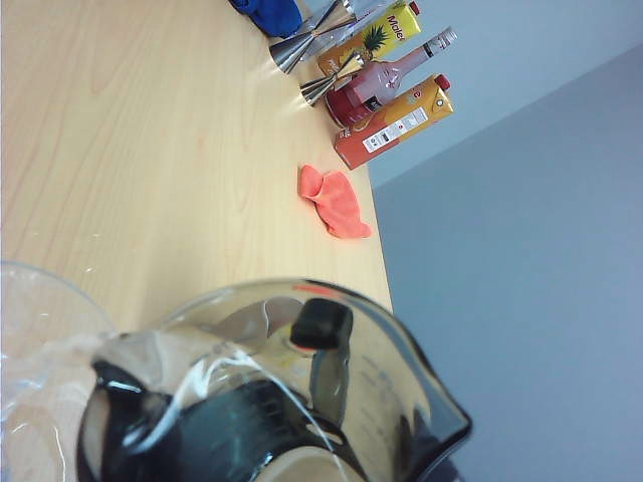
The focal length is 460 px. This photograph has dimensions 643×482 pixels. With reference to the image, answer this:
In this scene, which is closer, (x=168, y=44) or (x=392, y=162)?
(x=168, y=44)

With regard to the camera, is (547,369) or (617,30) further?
(617,30)

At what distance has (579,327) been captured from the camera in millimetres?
1566

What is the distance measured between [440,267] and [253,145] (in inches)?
61.64

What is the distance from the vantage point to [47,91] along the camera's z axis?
39.5cm

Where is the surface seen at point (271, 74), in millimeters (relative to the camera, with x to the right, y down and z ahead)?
(-99, -294, 818)

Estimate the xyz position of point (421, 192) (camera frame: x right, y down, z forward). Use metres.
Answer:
(0.503, -0.253, 2.443)

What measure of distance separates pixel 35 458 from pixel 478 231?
1986mm

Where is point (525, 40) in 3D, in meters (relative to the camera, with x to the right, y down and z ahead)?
(0.881, -0.883, 2.037)

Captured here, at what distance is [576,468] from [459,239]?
101.8 cm

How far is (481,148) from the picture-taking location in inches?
92.27

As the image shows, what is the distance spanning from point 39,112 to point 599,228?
1852mm

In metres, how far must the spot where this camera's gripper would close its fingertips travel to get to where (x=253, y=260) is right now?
0.447

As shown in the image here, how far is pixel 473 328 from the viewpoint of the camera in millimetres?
1794

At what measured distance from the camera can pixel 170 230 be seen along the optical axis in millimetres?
445

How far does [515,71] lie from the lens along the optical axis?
215.6 cm

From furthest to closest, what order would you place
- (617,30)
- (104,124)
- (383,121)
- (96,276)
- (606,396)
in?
(617,30), (606,396), (383,121), (104,124), (96,276)

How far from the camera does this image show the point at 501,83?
2.201 m

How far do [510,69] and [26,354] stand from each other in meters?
2.299

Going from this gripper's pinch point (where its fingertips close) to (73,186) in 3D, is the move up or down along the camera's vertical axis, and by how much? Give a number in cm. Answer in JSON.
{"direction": "up", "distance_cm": 8.1}

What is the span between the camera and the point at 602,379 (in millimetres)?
1438

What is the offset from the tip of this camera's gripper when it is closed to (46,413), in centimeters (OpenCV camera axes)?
(-16.8, 7.2, 19.3)

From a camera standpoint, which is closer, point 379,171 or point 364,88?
point 364,88

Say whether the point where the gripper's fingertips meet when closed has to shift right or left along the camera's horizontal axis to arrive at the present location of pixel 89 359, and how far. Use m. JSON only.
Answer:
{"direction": "left", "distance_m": 0.160}

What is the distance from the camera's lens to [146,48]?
0.540m

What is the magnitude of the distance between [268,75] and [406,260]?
5.105 ft

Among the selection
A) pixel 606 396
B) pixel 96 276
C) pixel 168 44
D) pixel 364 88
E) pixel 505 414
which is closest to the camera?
pixel 96 276
